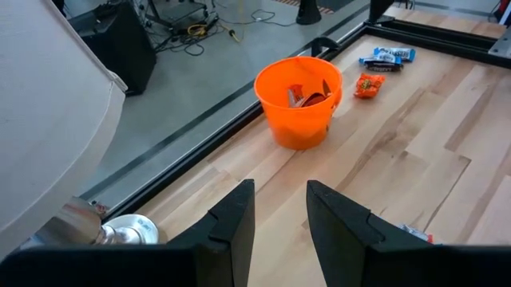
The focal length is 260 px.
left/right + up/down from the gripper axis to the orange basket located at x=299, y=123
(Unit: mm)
55 millimeters to the right, 55 millimeters down
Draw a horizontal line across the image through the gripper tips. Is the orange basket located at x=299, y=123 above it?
yes
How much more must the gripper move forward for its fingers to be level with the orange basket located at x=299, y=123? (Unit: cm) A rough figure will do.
roughly 31 centimeters
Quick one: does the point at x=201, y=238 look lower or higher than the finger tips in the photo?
lower
